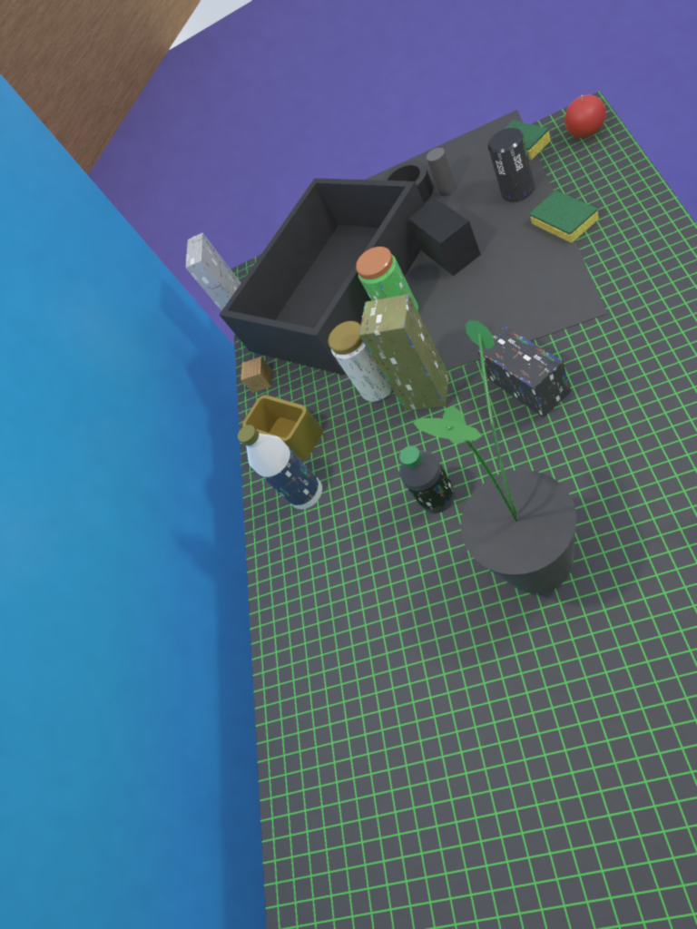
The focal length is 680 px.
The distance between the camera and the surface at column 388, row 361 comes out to 107cm.
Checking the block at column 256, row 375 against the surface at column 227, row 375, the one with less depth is the block at column 256, row 375.
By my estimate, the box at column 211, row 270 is 139cm from the camera.
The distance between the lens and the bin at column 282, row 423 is 129cm.
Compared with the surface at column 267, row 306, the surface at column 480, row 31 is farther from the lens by 197cm.
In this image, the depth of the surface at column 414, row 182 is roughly 130cm.
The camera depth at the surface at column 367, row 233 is 147cm.
